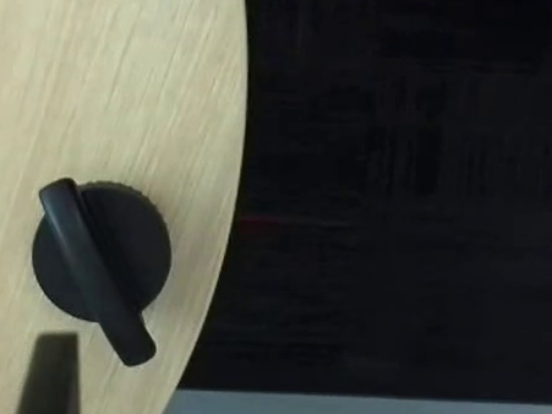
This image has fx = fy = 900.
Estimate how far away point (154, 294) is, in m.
0.439
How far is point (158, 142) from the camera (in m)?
0.443
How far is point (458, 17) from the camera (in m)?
1.171
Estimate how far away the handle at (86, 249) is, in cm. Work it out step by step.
Real size: about 9.1 cm
Endpoints: (54, 182), (141, 362)
Size in pixels = sqrt((141 - 54)^2 + (362 - 182)^2) = 200 px
Depth = focal length * real size / size in pixels = 900 * 9.1 / 200 = 41.0 cm
